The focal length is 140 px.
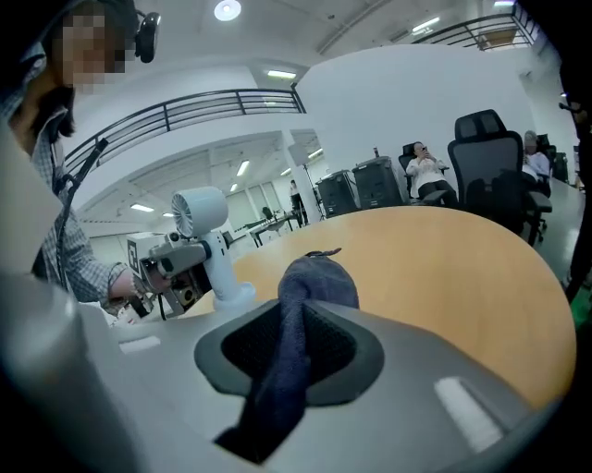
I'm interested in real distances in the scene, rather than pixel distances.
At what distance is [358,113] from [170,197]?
508.0 cm

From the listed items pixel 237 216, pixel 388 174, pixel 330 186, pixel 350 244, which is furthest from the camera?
pixel 237 216

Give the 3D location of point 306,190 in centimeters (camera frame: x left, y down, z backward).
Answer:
(-23.9, -84.9, -270.0)

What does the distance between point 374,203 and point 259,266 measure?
1963mm

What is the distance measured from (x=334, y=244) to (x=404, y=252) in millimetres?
234

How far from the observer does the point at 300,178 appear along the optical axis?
8.698 feet

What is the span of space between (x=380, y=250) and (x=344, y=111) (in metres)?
2.94

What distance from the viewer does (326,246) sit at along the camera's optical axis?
0.49 metres

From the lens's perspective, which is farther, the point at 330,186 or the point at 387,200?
the point at 330,186

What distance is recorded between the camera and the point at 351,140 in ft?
7.30

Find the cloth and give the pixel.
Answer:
[293,322]

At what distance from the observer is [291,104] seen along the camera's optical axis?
265.4cm

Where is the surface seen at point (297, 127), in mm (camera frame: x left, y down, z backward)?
(-58, -2244, -2547)

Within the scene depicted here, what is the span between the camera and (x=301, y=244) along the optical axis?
0.60 metres

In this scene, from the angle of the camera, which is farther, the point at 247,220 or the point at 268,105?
the point at 247,220

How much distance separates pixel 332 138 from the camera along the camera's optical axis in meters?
2.52

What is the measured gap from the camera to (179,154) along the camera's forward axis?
66.36 inches

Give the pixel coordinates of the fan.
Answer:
[205, 217]

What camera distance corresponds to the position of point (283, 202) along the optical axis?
5.18 meters
